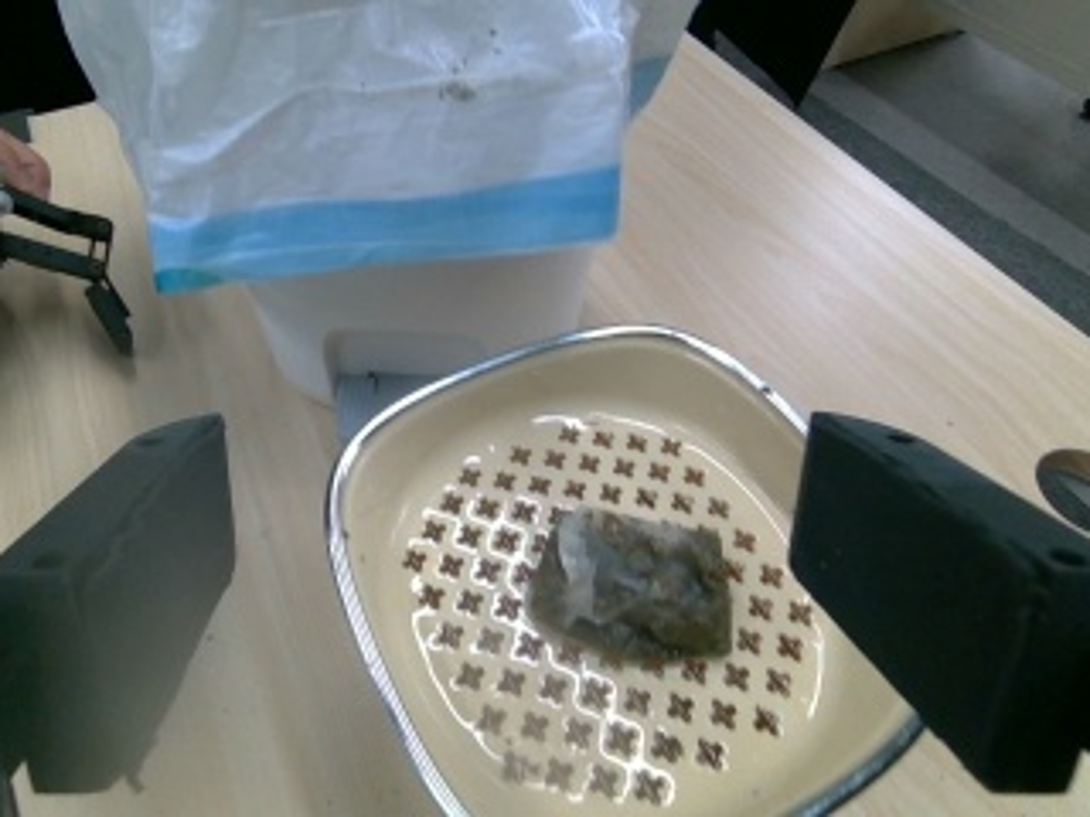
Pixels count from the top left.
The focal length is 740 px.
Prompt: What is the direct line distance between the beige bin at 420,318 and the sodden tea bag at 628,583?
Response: 0.150 m.

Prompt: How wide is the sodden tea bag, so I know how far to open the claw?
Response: 0.036 m.

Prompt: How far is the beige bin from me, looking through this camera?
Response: 0.310 m.

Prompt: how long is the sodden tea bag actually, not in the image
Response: 0.053 m.

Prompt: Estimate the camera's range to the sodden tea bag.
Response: 0.203 m.

